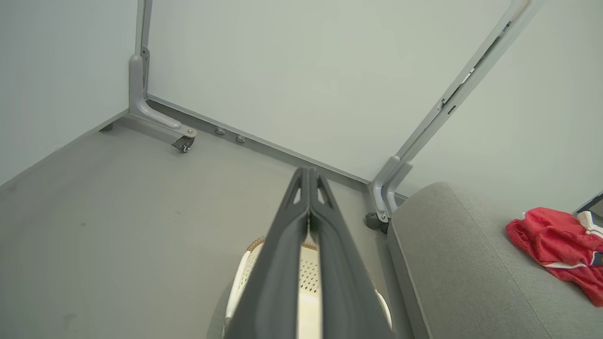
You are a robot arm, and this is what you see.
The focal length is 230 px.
Give the 3D distance separating the surface at (84, 131) and the surface at (149, 170). I need it in m. No need to be exact.
0.18 m
Length of the straight line joining the surface at (393, 118) and the surface at (157, 58) (m)? No need to be exact.
0.83 m
Tell me the distance from the viewpoint to the surface at (149, 170). I need it in m. No need to be exact.
0.67 m
